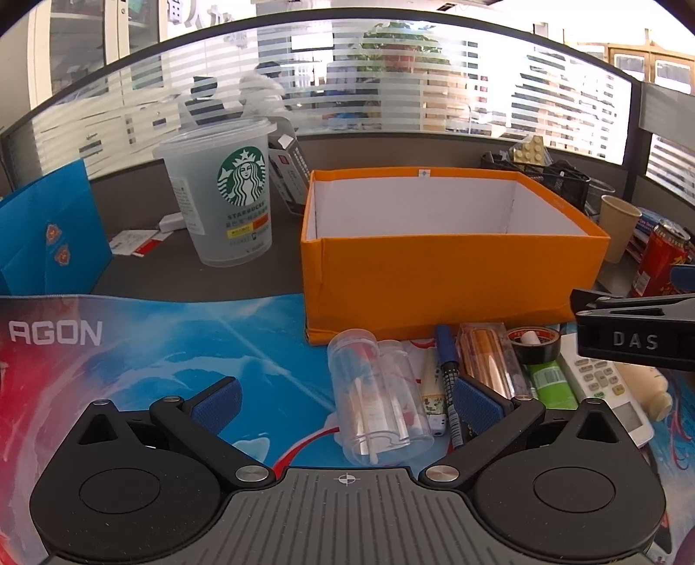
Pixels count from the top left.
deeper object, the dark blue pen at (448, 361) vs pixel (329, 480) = the dark blue pen at (448, 361)
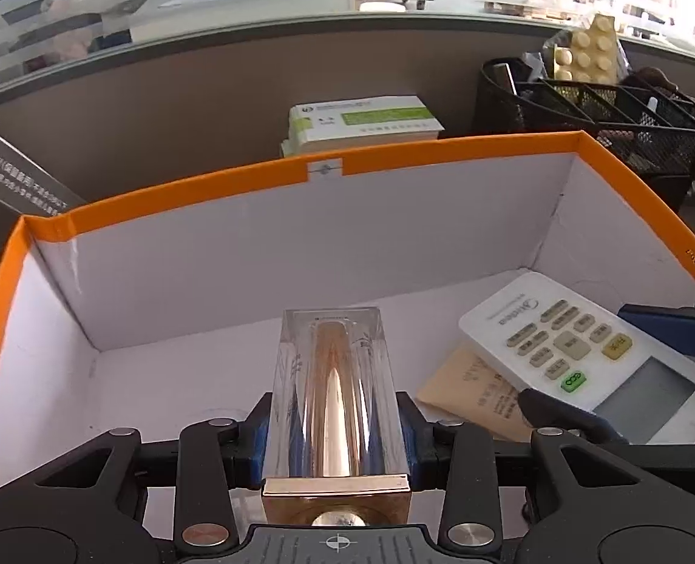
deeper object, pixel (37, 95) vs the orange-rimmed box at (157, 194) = pixel (37, 95)
